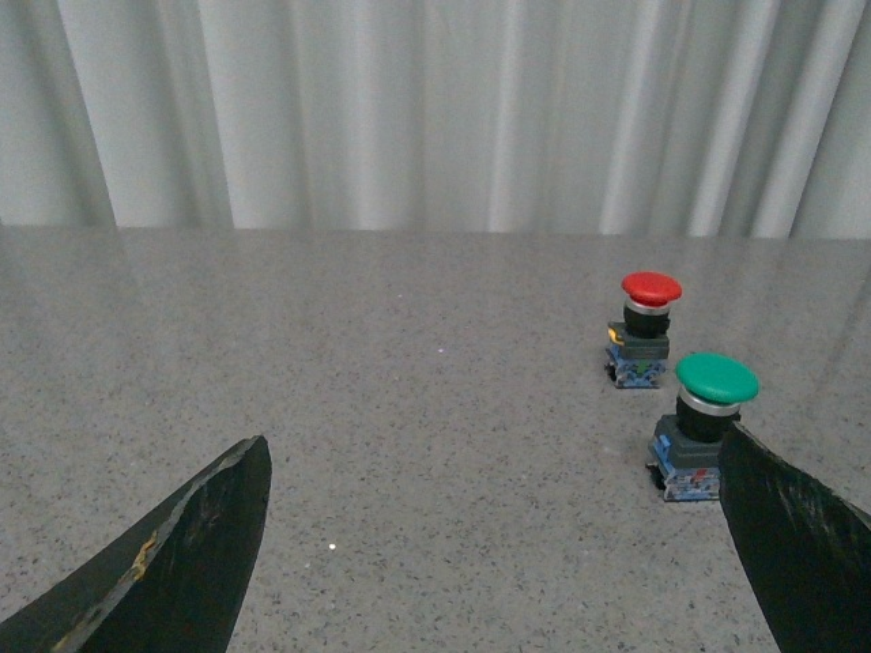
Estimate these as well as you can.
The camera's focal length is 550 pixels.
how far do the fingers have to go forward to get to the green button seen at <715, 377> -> 14.7 cm
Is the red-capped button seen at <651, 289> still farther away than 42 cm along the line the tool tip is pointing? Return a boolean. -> false
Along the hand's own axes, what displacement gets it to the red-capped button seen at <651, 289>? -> 13.4 cm right / 8.4 cm down / 24.8 cm forward
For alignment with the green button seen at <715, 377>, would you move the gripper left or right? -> right
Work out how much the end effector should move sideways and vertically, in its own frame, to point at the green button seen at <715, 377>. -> 13.3 cm right / 8.6 cm down
